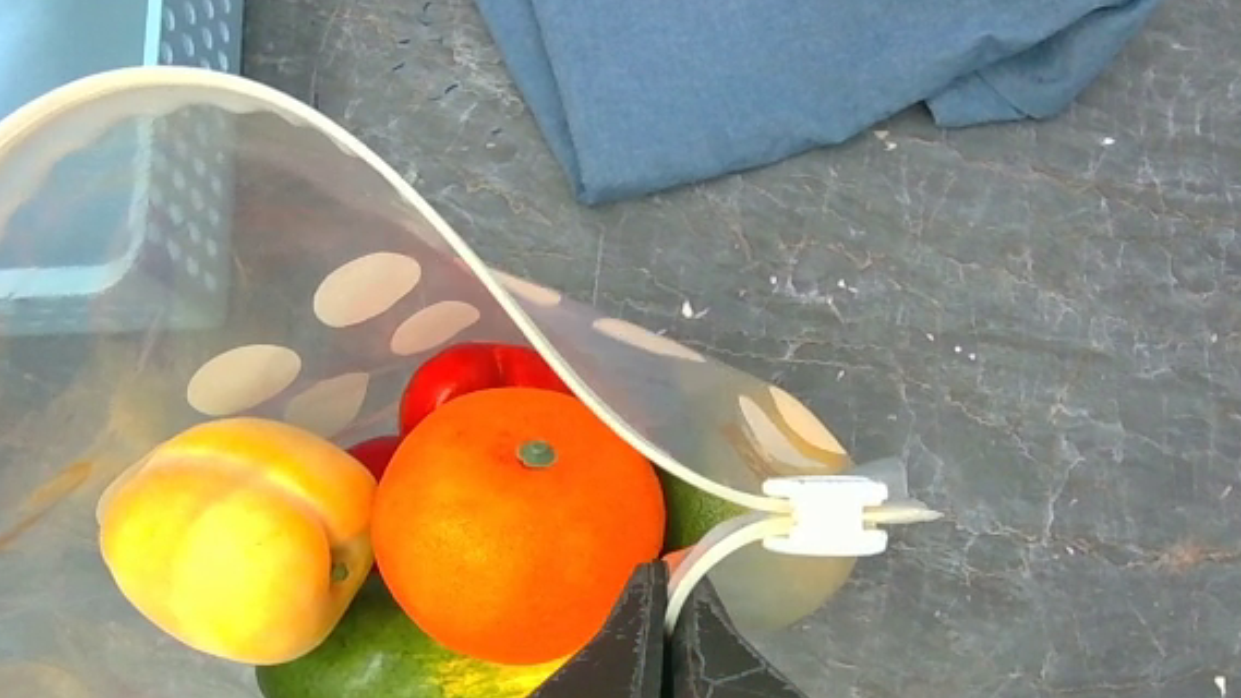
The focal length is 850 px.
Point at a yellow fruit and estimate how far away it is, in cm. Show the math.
Location: (234, 537)
Endpoints: (135, 465), (349, 603)
Span in the image = √((349 - 135)² + (603 - 465)²) = 255 px
Physical span ≈ 6.0 cm
Distance = focal length · physical span / span in the image = 850 · 6.0 / 255 = 20.0 cm
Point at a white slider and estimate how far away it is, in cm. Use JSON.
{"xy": [827, 511], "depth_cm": 12.8}
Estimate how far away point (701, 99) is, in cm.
39.0
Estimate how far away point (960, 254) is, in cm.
39.5
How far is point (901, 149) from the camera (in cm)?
40.3
